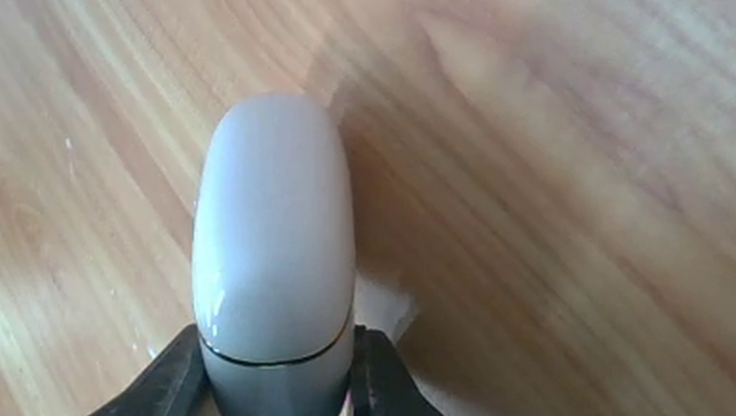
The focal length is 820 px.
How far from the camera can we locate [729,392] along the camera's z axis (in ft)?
0.338

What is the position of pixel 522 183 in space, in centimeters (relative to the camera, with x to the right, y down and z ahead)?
(2.2, -0.3, 12.0)

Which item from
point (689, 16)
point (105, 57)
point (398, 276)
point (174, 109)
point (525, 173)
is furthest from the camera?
point (105, 57)

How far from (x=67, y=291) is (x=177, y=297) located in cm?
8.7

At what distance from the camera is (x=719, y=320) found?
102 mm

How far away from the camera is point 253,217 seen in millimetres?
112

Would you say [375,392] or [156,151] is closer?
[375,392]

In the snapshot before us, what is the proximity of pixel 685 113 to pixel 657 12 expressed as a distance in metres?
0.012

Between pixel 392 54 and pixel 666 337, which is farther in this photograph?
pixel 392 54

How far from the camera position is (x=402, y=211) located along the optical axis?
14.0 cm

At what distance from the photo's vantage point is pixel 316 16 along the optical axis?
0.144 m

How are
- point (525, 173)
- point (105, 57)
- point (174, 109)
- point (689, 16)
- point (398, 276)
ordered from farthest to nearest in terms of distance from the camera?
point (105, 57)
point (174, 109)
point (398, 276)
point (525, 173)
point (689, 16)

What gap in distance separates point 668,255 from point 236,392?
61mm

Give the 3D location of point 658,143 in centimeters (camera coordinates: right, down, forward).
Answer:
(3.5, -0.8, 10.3)

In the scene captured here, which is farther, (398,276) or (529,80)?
(398,276)

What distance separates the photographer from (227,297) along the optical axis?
0.356 ft

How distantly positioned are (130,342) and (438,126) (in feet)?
0.508

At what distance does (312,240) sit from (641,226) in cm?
4.2

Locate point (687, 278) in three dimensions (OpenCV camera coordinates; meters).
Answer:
(0.039, 0.009, 0.104)

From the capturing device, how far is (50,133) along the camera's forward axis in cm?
25.5

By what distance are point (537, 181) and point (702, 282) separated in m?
0.026

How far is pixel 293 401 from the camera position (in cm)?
11.7

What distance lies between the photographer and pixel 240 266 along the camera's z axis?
0.108m
